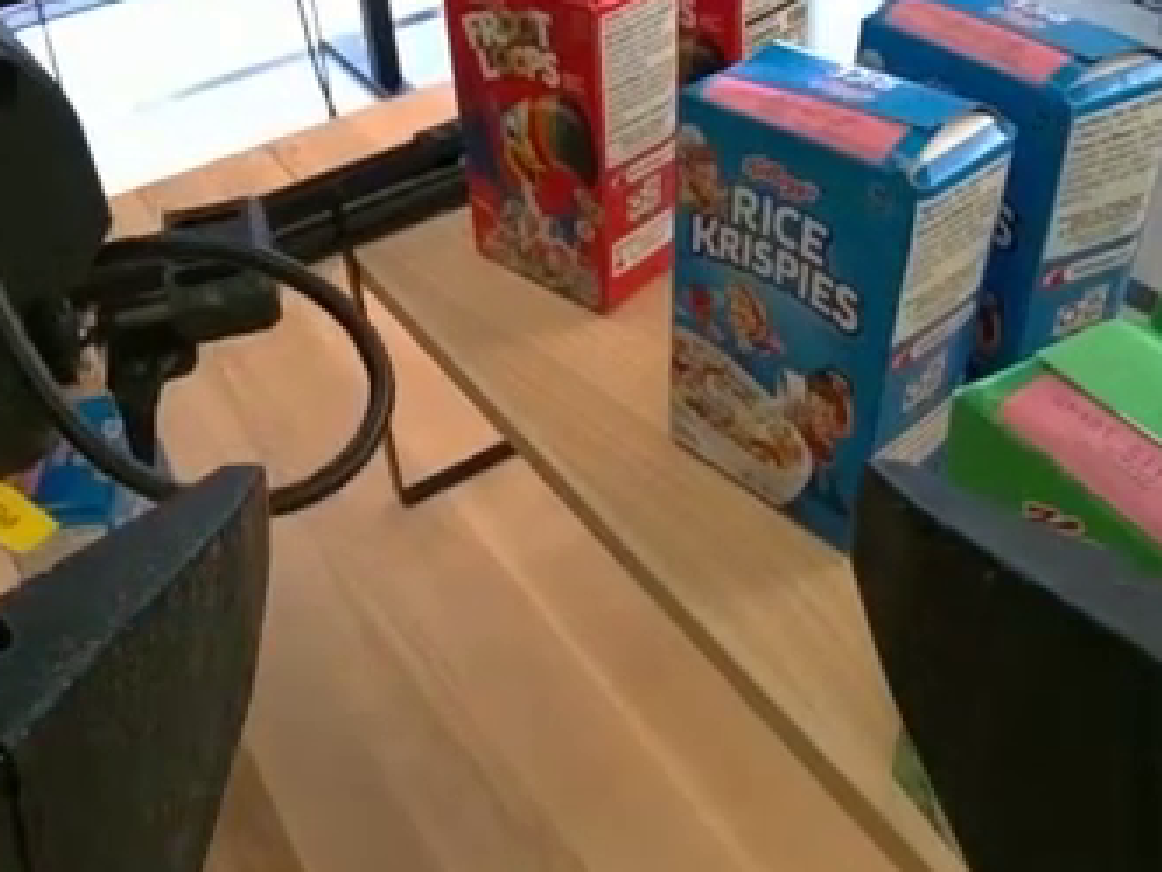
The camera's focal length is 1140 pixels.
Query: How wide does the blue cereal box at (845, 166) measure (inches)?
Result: 3.1
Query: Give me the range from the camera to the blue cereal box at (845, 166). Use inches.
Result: 10.4
